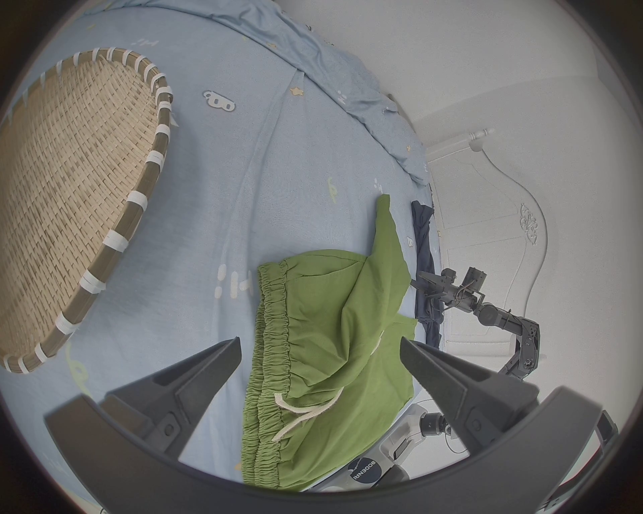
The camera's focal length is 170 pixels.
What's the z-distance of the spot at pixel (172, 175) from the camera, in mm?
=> Approximately 132mm.
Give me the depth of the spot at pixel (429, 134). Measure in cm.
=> Somewhere near 115.4cm.
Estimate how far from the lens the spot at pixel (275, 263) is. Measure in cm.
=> Approximately 19.4cm.
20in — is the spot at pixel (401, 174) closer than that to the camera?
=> nope
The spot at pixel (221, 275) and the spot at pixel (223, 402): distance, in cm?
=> Around 13.5cm, point to point.
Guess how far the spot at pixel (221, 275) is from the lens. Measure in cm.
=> I'd estimate 15.8cm.
